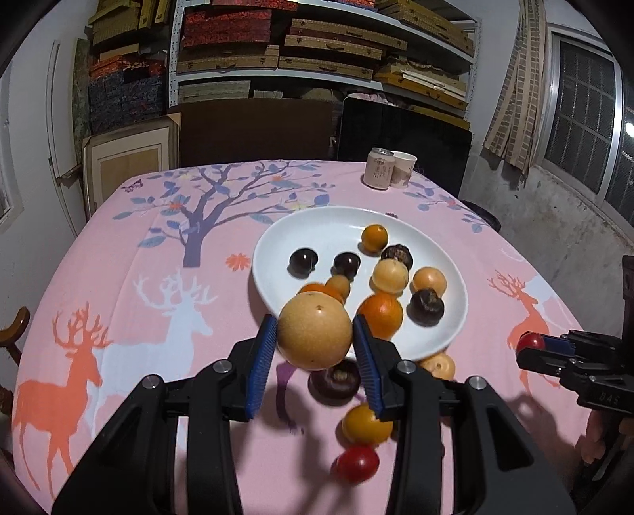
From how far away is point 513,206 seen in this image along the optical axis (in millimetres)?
1159

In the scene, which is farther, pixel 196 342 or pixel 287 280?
pixel 287 280

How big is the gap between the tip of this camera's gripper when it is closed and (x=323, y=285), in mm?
89

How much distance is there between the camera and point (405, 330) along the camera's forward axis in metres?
0.236

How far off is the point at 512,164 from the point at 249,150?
1554mm

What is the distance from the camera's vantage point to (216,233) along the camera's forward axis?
1.105 feet

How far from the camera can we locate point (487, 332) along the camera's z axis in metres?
0.247

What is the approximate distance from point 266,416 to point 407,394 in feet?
0.475

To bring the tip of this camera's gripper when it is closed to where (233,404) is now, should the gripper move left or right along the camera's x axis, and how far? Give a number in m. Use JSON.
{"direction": "left", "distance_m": 0.025}

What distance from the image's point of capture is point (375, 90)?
3.847 ft

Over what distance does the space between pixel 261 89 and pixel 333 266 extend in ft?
4.116

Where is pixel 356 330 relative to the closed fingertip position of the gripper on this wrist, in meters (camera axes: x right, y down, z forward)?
(0.021, -0.002, -0.020)

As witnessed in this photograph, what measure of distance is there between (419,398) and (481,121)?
1.970 m

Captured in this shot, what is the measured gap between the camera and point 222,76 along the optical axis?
926 millimetres

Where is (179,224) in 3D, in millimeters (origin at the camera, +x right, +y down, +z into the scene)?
(-214, -59, 345)

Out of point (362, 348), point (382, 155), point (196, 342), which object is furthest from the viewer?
point (382, 155)

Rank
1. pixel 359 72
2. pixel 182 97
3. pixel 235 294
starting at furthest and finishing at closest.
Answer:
1. pixel 359 72
2. pixel 182 97
3. pixel 235 294

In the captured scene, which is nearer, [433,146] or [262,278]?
[262,278]

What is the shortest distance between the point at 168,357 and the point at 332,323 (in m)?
0.172

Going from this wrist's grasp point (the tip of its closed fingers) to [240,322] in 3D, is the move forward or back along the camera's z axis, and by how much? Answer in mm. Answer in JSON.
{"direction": "forward", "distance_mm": 101}

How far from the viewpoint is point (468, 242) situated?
40.8 cm

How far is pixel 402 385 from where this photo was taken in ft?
0.233

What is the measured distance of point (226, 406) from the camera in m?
0.063

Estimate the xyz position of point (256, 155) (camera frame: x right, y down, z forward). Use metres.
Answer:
(-0.304, -0.570, 1.204)

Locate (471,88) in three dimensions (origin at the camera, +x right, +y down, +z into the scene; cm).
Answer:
(119.7, -130.8, 119.0)

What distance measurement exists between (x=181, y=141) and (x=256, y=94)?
1.560 feet

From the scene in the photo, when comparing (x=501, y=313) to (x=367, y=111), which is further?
(x=367, y=111)
